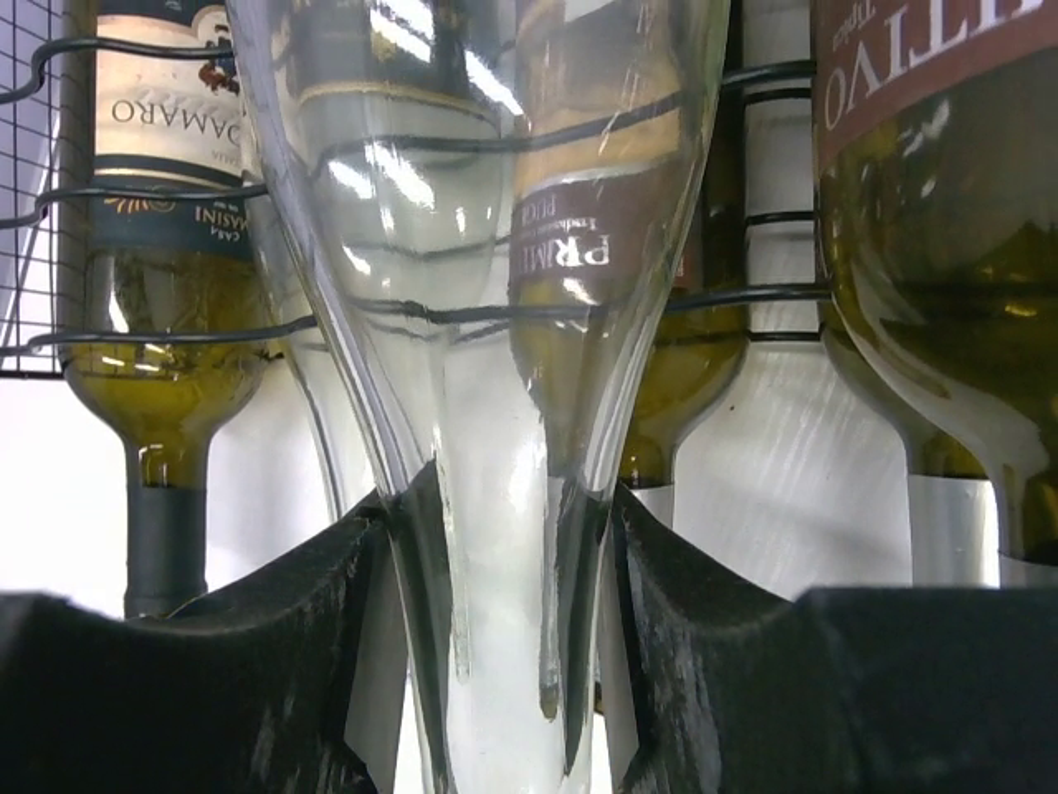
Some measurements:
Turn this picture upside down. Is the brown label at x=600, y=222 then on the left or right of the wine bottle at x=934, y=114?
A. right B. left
A. right
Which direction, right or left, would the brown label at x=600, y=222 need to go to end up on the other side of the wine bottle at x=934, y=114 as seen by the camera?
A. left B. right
B. right
